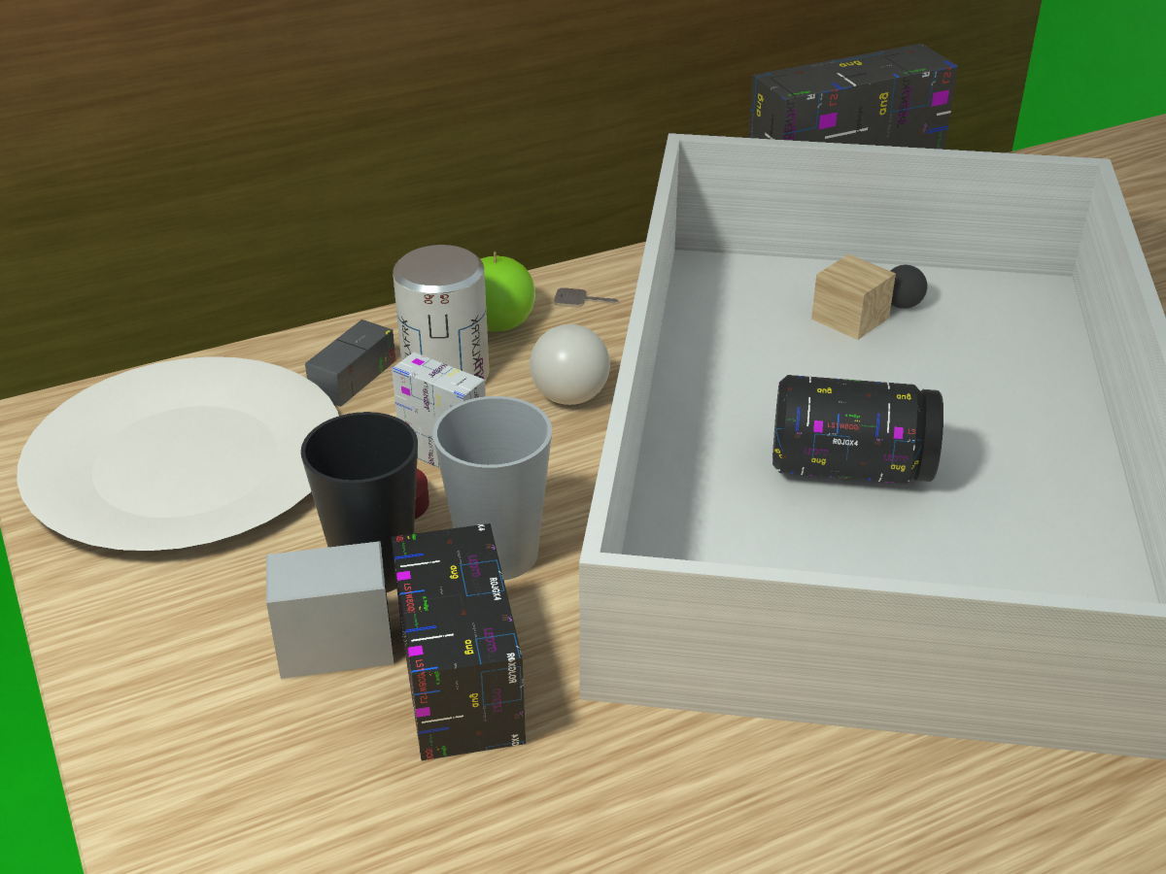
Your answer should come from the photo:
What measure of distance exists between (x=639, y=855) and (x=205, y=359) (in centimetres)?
60.5

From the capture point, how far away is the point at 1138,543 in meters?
1.041

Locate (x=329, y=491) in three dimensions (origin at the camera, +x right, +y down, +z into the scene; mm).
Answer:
(-167, 36, 936)

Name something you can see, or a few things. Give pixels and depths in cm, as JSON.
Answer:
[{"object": "block", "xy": [328, 609], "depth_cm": 90.8}, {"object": "plate", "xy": [173, 453], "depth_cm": 112.6}]

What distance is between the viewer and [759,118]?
4.456ft

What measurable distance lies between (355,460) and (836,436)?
353 millimetres

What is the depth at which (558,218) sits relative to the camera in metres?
1.717

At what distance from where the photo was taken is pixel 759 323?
1.279m

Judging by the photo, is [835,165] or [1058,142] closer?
[835,165]

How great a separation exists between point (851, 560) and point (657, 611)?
0.718 feet

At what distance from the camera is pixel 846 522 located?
3.477ft

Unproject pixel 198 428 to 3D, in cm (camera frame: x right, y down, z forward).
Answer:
(-31.2, -0.7, 115.3)

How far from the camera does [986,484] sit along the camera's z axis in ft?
3.596

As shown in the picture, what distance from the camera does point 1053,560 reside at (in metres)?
1.026

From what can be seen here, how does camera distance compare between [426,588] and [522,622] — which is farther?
[522,622]

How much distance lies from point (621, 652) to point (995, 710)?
0.234 meters

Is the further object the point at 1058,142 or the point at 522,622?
the point at 1058,142

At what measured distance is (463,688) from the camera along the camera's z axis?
2.795 ft
